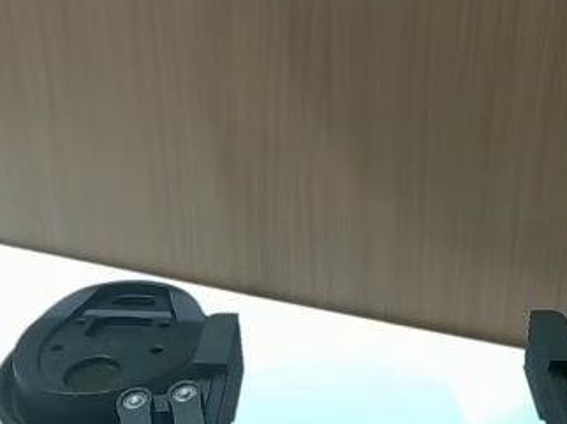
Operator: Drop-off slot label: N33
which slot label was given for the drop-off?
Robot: The drop-off slot label is N33.
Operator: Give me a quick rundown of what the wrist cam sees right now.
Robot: Dark gripper parts sit at the lower left and lower right edges, over a bright white surface. Behind that is a brown wood-grain panel filling the upper part of the view. Nothing is being held between the jaws.
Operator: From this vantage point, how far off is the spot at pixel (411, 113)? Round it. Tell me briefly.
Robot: Close to 40 cm.
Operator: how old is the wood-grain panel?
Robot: Can't tell from the photo.
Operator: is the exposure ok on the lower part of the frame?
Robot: No, the pale surface there is blown out with little detail left.
